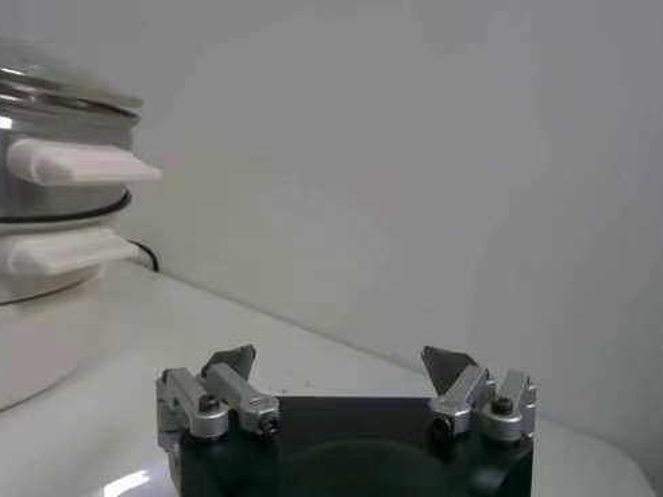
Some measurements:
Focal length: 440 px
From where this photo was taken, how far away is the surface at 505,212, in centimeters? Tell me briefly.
The camera sees the surface at 505,212 at a depth of 49.3 cm.

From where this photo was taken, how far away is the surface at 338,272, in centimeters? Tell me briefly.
The camera sees the surface at 338,272 at a depth of 55.8 cm.

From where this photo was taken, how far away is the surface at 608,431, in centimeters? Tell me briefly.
The camera sees the surface at 608,431 at a depth of 49.9 cm.

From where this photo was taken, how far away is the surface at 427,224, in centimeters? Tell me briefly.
The camera sees the surface at 427,224 at a depth of 51.9 cm.

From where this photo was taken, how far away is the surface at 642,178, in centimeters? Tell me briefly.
The camera sees the surface at 642,178 at a depth of 45.1 cm.

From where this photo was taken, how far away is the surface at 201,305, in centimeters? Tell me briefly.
The camera sees the surface at 201,305 at a depth of 56.1 cm.

